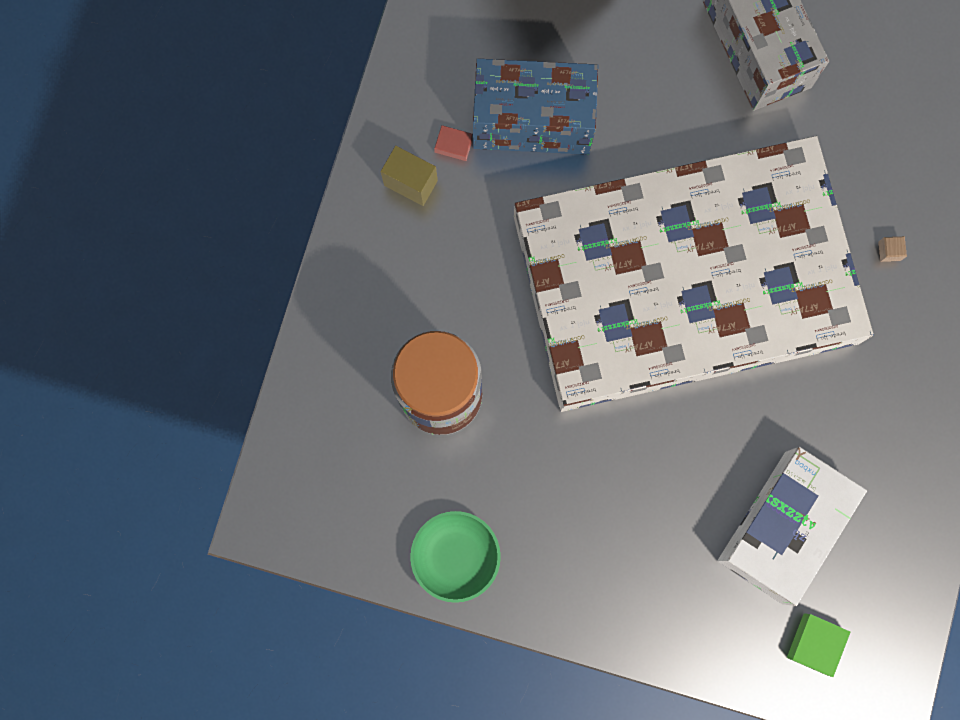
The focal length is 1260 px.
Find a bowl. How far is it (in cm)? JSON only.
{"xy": [455, 556], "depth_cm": 125.7}
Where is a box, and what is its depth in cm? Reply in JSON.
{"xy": [535, 106], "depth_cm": 125.4}
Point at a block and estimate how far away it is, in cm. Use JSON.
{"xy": [453, 143], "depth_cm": 131.7}
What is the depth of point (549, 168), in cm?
132.6
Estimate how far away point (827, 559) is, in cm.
125.9
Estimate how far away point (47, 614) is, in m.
1.874
